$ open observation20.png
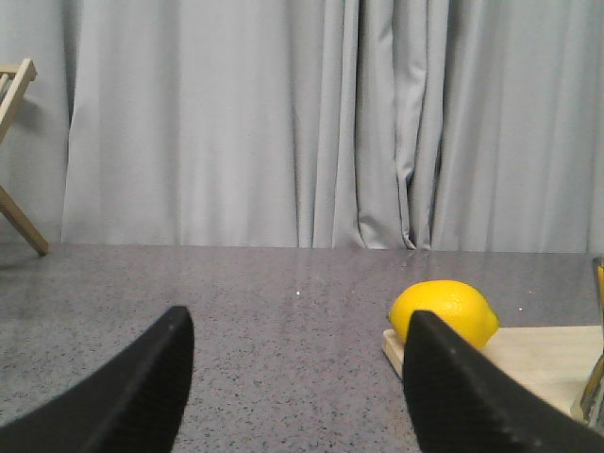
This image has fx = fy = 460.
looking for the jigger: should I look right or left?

Right

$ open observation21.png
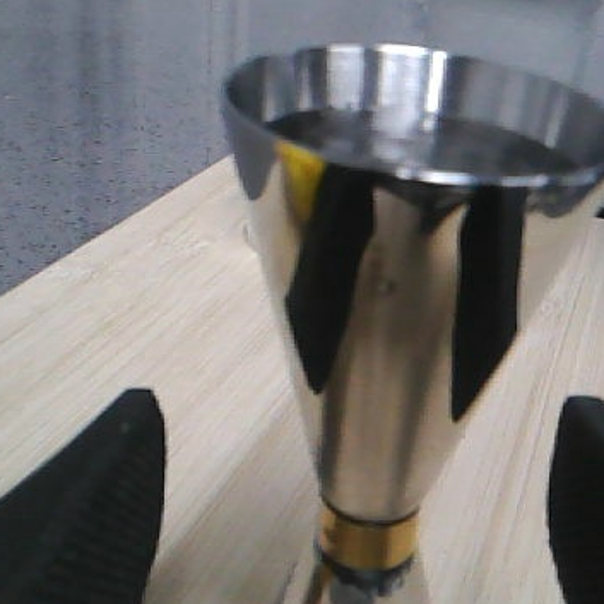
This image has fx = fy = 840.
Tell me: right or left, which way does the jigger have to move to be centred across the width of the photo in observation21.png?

Left

